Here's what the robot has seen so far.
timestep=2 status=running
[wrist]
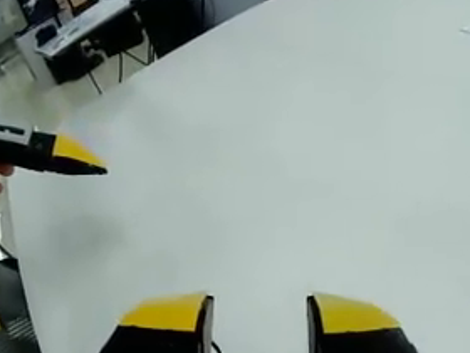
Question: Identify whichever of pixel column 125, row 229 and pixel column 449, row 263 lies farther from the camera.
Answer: Pixel column 125, row 229 is more distant.

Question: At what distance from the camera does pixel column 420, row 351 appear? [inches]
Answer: Approximately 6.0 inches.

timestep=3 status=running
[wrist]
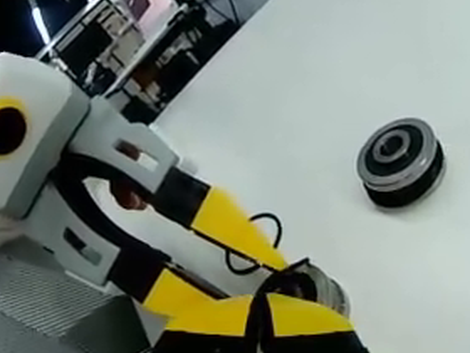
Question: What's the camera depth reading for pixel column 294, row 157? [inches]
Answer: I'd estimate 9.7 inches.

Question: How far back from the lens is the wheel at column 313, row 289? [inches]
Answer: Somewhere near 5.3 inches.

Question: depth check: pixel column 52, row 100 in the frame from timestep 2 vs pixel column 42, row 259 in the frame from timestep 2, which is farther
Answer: My answer is pixel column 52, row 100 in the frame from timestep 2.

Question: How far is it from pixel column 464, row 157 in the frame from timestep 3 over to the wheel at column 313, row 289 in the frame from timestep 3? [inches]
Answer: My estimate is 3.6 inches.

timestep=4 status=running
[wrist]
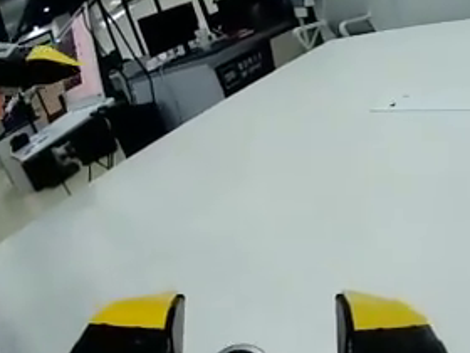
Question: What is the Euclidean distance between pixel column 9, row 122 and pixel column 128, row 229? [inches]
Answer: They're about 167.2 inches apart.

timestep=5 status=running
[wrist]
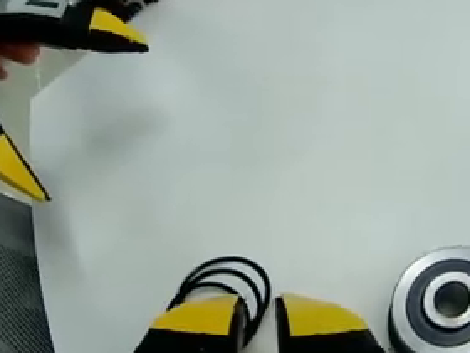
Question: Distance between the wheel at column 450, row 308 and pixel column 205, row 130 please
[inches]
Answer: About 7.4 inches, straight-line.

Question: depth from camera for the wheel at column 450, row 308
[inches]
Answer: Maybe 3.7 inches.

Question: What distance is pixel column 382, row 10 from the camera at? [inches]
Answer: I'd estimate 9.7 inches.

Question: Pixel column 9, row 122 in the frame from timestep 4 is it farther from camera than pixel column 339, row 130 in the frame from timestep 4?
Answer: Yes.

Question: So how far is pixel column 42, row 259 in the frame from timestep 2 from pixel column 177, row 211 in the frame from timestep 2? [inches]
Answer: It's about 6.0 inches.

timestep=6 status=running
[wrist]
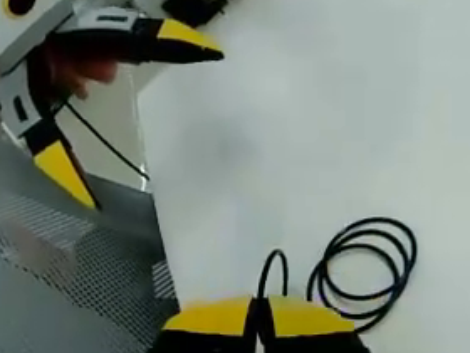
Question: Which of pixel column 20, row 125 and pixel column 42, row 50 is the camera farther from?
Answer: Pixel column 42, row 50 sits farther back.

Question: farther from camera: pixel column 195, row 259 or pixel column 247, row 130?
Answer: It's pixel column 247, row 130.

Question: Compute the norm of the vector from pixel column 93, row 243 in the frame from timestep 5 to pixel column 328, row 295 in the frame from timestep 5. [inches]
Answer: Best guess: 6.0 inches.

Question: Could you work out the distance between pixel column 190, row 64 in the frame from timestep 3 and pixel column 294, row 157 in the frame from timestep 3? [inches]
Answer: 142.5 inches or so.

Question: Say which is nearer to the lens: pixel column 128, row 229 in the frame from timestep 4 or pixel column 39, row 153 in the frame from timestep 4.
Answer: Pixel column 128, row 229 in the frame from timestep 4 is closest.

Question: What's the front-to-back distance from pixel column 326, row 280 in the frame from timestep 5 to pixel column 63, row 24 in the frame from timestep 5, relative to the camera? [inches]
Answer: My estimate is 2.9 inches.

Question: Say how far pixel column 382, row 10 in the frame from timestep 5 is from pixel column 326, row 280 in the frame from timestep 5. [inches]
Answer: That's roughly 8.7 inches.

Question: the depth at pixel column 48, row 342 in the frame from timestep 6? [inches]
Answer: Depth: 7.0 inches.

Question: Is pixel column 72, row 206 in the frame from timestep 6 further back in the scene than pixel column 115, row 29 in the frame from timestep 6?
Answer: Yes.

